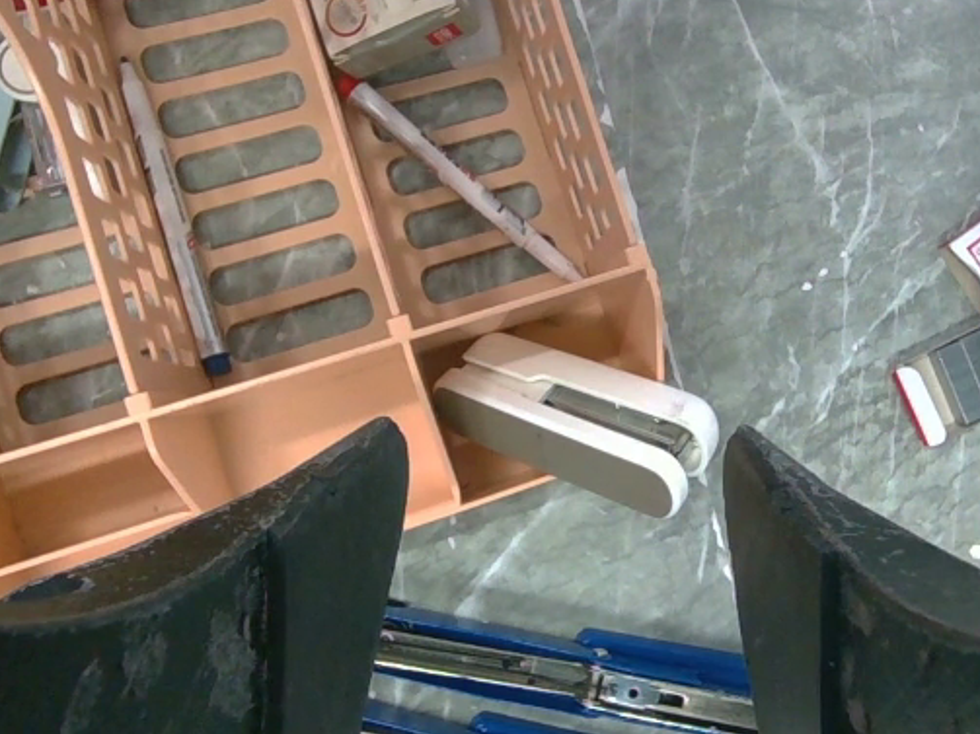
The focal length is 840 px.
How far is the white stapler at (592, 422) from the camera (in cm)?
31.5
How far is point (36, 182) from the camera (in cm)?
31.8
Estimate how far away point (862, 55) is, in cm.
39.6
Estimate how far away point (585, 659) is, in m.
0.329
